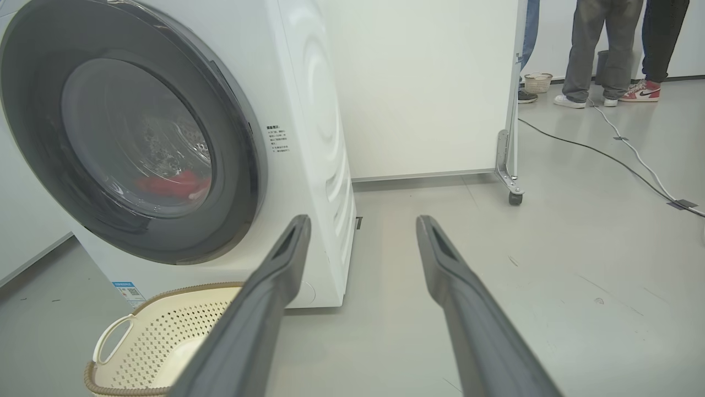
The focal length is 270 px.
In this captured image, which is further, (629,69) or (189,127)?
(629,69)

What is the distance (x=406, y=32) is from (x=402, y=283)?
30.26 inches

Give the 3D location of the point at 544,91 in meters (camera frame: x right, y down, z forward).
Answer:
(1.688, -1.135, 2.349)

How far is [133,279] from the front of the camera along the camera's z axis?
66.7 cm

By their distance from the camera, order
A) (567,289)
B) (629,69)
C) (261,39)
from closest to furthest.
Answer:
(261,39)
(567,289)
(629,69)

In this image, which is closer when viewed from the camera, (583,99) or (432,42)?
(432,42)

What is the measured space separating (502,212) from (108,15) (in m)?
1.082

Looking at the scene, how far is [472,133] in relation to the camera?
3.313 feet

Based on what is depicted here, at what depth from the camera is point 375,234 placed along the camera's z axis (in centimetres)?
95.9

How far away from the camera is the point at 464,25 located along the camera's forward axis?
818 millimetres

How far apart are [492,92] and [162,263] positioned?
108.4 cm

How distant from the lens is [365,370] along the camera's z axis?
554 millimetres

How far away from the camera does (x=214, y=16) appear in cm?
35.6

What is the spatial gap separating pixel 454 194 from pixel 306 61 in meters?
0.813

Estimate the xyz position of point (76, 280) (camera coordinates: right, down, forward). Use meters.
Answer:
(-1.017, 0.221, 0.971)

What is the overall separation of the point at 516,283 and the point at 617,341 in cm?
21.6

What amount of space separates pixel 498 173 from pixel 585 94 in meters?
1.370

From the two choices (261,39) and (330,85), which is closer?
(261,39)

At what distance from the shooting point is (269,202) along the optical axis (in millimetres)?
510

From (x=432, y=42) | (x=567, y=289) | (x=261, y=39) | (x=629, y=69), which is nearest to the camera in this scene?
(x=261, y=39)

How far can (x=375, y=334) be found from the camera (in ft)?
2.046

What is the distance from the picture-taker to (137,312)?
0.569m

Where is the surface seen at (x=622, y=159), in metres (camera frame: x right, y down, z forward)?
(1.187, -0.273, 1.157)
